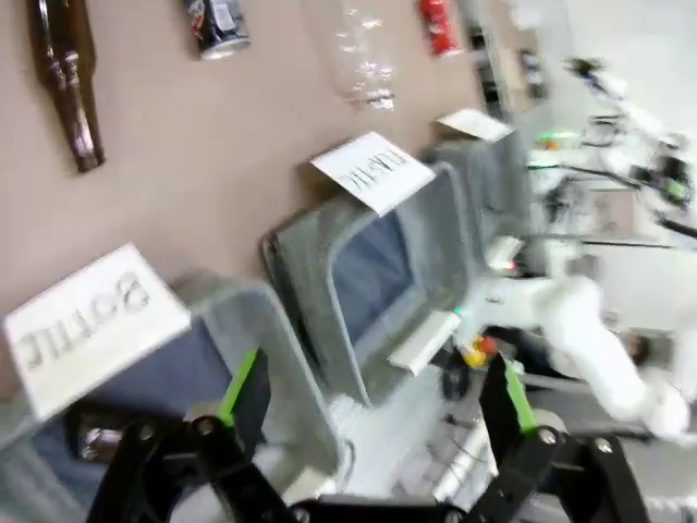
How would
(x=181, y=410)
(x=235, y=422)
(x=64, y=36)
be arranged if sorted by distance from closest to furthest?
1. (x=235, y=422)
2. (x=64, y=36)
3. (x=181, y=410)

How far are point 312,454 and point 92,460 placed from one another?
20.8cm

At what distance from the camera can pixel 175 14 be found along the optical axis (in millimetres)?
324

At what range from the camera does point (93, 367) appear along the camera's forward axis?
21.1 cm

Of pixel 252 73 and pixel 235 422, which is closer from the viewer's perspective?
pixel 235 422

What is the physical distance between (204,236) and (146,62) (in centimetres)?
18.9

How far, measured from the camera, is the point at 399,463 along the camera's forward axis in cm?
58.4

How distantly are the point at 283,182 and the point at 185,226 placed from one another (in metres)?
0.136

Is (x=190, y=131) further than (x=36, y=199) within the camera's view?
Yes

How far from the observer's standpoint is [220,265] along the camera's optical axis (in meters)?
0.374

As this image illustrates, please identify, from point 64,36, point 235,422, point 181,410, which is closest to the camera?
point 235,422

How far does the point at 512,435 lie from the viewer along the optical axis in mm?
100

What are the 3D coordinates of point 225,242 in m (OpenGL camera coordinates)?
(-0.131, 0.040, -0.380)

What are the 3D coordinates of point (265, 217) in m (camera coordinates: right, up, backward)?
(-0.100, 0.070, -0.418)

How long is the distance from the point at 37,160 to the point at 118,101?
9.5 cm

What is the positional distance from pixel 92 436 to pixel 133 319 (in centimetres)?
12.6

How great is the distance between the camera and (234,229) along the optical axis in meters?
0.389

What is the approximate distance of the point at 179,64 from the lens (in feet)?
1.096

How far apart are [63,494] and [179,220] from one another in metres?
0.275

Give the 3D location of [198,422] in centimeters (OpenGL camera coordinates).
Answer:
(-4.3, -3.8, -9.6)

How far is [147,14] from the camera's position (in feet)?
0.983

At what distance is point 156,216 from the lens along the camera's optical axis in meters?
0.323

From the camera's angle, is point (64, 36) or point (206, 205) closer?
point (64, 36)
